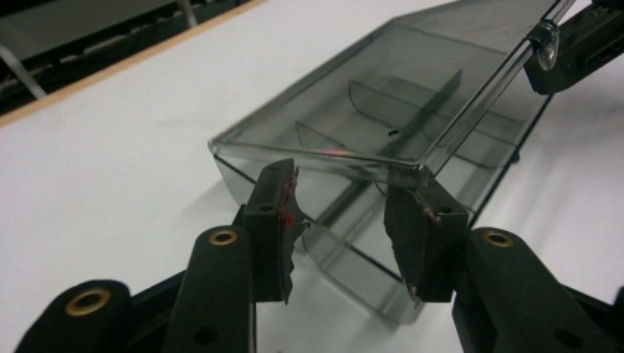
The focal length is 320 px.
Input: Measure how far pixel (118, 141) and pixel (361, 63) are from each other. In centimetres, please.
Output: About 20.1cm, straight-line.
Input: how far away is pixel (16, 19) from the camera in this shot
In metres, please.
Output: 1.380m, roughly.
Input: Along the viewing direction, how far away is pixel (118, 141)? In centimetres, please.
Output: Depth: 25.5cm.
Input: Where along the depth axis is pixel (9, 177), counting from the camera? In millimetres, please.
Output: Maybe 237mm.
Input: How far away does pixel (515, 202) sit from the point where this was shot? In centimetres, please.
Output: Close to 18.7cm.
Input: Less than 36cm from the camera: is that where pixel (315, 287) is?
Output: yep
